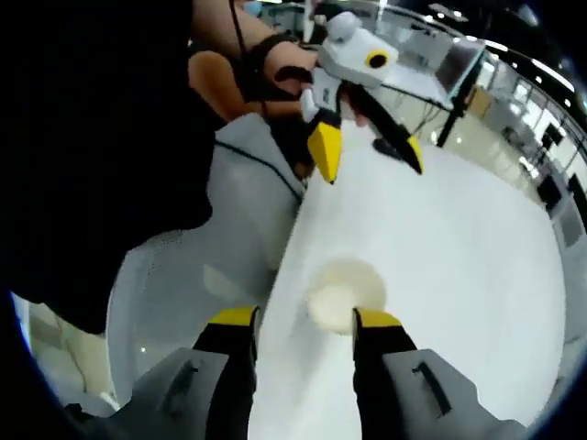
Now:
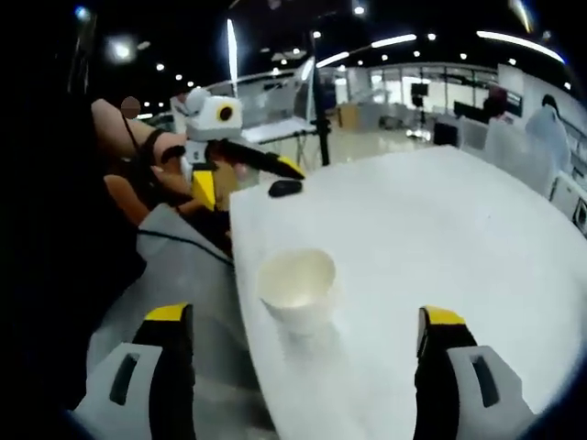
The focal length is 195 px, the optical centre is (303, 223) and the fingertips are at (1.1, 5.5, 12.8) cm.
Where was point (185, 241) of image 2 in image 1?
[264, 162]
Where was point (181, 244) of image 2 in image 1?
[258, 165]
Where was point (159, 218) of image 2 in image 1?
[244, 130]
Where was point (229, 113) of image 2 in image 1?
[381, 62]
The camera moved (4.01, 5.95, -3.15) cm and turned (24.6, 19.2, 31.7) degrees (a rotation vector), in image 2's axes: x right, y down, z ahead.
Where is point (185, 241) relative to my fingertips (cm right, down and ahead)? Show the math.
Match in image 1: (264, 162)
Lens distortion: too large to triangulate
Depth ≈ 27.5 cm
Right of the camera ≈ -19.2 cm
Down from the camera ≈ 3.0 cm
Offset = (right, down, depth) - fingertips = (-19.2, 3.0, 27.5) - (1.1, 5.5, 12.8) = (-20.3, -2.5, 14.7) cm
Between the fingers? no
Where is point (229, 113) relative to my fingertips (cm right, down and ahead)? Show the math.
Match in image 1: (381, 62)
Lens distortion: too large to triangulate
Depth ≈ 22.3 cm
Right of the camera ≈ -10.1 cm
Down from the camera ≈ -15.1 cm
Offset = (right, down, depth) - fingertips = (-10.1, -15.1, 22.3) - (1.1, 5.5, 12.8) = (-11.2, -20.6, 9.5) cm
Between the fingers? no
